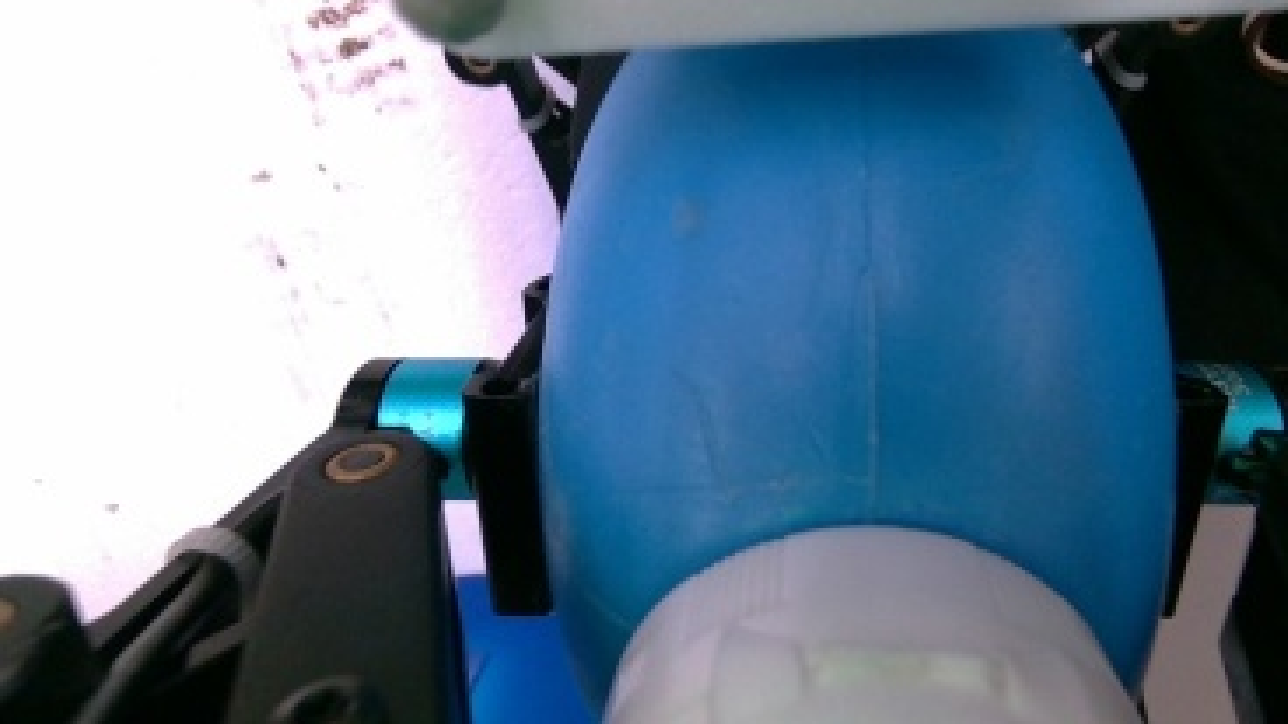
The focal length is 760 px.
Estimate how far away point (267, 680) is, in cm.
5.1
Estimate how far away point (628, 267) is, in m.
0.07
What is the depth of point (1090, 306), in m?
0.07
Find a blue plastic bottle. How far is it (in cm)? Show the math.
Location: (859, 348)
Edges: (548, 373), (1167, 357)
Apparent span = sqrt((1167 - 548)^2 + (373 - 357)^2) = 619 px
Real span ≈ 6.0 cm
Distance = focal length * real span / apparent span = 760 * 6.0 / 619 = 7.4 cm
